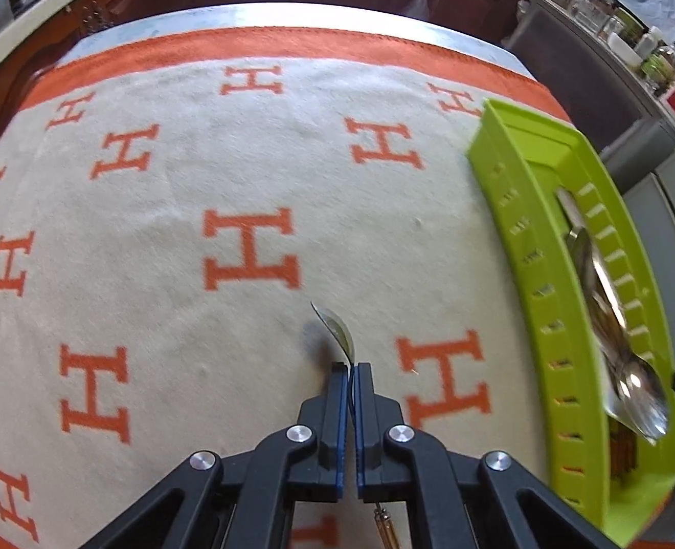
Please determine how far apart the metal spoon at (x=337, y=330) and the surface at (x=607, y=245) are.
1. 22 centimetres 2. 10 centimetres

1. 22 centimetres

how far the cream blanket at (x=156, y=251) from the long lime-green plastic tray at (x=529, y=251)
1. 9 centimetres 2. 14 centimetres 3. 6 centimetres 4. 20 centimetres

4. 20 centimetres

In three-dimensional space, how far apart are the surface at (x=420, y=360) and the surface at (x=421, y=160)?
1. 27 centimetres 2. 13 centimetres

2. 13 centimetres

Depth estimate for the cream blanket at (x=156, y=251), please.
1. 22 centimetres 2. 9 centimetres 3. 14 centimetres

3. 14 centimetres

